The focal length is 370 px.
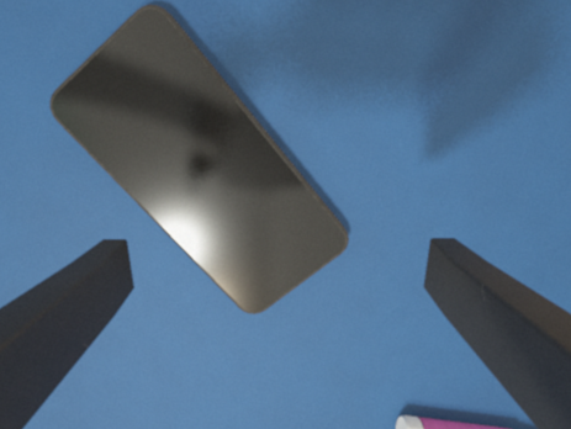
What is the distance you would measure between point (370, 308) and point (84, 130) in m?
0.173

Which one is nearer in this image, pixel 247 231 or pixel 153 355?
pixel 247 231

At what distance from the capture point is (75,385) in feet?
0.704

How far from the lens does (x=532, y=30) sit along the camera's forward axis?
0.170 meters

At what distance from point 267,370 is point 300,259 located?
0.077 m

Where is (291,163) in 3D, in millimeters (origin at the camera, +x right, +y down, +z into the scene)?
(3, -25, 176)

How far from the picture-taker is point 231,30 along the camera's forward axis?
0.534 feet

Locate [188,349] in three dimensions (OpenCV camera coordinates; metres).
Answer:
(-0.056, 0.078, 0.211)

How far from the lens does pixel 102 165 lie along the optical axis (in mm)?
170

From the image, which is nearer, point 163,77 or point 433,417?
point 163,77

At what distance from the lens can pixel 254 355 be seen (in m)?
0.215

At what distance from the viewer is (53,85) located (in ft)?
0.544

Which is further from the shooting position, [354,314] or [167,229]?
[354,314]

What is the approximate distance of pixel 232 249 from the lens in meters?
0.186

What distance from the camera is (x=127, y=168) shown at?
0.171 m

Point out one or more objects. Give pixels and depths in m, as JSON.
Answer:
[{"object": "phone", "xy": [197, 160], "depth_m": 0.171}]

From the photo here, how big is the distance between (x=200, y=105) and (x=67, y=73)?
0.064 metres

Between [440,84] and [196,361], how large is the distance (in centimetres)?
19.8
